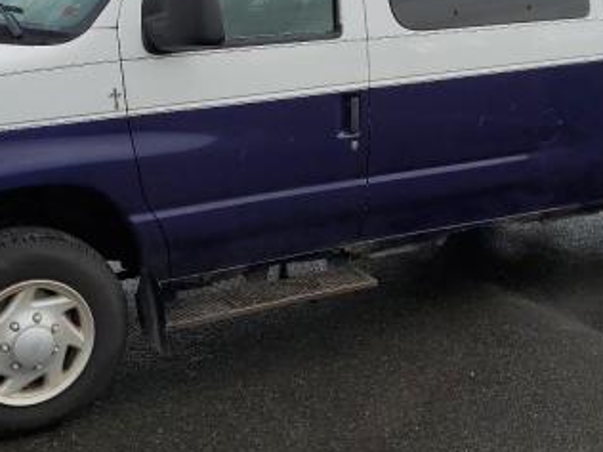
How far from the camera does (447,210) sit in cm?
481

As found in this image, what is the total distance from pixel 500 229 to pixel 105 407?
11.4 feet

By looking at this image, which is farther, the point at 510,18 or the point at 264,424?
the point at 510,18

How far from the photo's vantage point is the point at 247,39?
13.4 ft

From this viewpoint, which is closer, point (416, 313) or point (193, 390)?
point (193, 390)

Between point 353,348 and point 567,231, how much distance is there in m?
2.58

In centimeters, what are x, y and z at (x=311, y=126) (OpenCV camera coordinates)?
(4, -41, 424)

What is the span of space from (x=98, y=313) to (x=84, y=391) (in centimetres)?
31

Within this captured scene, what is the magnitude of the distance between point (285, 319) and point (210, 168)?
1360 mm

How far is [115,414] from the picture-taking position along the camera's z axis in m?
4.09

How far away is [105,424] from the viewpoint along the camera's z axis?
401 centimetres

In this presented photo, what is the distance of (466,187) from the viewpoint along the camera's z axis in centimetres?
480

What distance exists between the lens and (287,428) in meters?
4.01

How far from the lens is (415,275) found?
5916mm

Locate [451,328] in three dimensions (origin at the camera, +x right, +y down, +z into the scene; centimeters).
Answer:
(72, 49, 506)

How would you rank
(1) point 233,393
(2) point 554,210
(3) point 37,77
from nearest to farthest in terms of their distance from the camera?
(3) point 37,77, (1) point 233,393, (2) point 554,210

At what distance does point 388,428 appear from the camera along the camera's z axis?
400 cm

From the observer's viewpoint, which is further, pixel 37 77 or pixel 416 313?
pixel 416 313

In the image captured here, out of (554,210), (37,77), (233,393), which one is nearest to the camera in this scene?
(37,77)

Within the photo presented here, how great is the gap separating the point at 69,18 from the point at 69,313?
1.13 meters

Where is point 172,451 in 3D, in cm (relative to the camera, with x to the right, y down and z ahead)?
(-47, 82, 382)

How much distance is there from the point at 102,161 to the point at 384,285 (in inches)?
93.6

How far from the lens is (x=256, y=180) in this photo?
4177 millimetres
